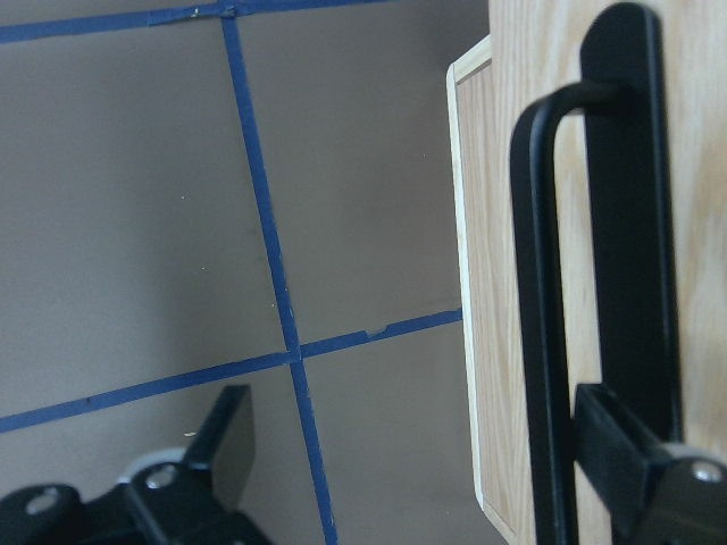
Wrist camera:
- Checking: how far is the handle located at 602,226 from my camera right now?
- 174 mm
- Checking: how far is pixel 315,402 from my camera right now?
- 386 mm
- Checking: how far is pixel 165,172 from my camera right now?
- 349 mm
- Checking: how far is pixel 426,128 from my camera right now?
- 384 mm
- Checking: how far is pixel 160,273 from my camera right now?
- 354 mm
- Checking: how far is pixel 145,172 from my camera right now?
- 346 mm
